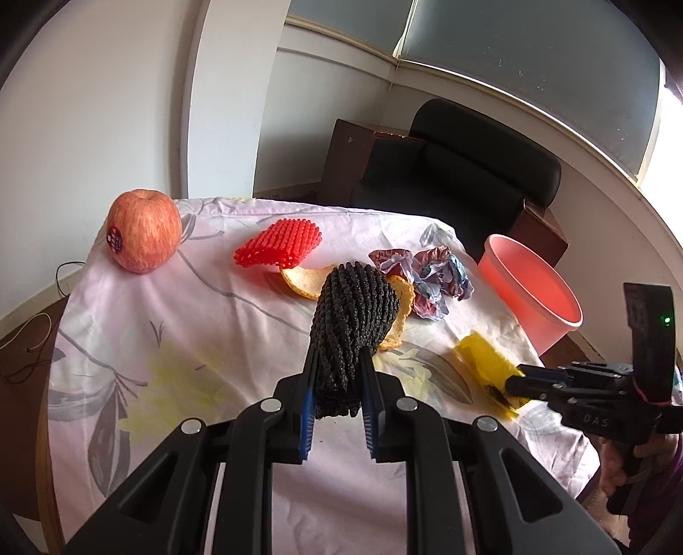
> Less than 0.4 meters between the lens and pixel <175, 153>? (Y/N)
N
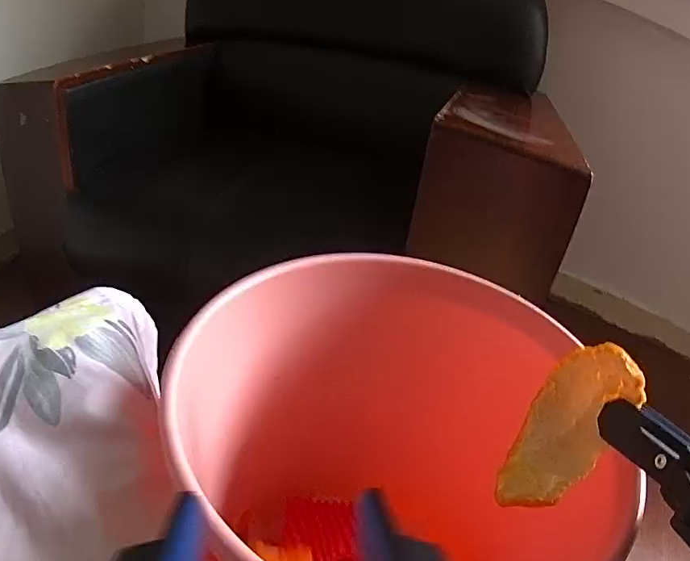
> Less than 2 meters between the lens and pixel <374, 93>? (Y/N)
Y
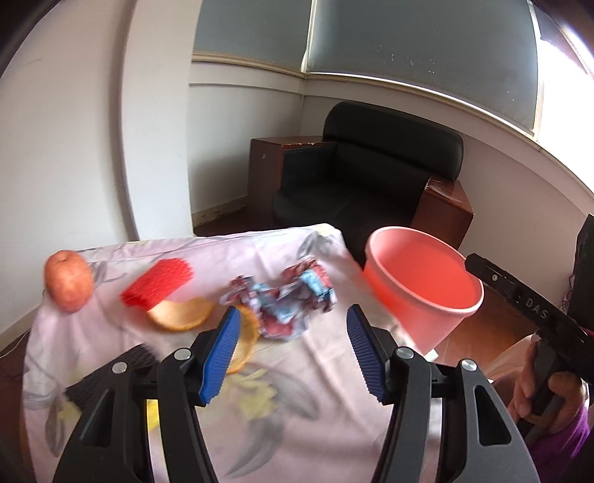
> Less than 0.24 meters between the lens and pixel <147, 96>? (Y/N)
N
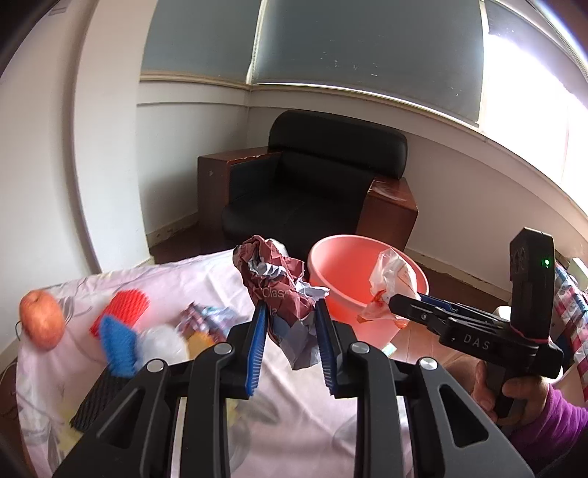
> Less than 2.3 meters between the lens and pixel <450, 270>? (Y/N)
Y
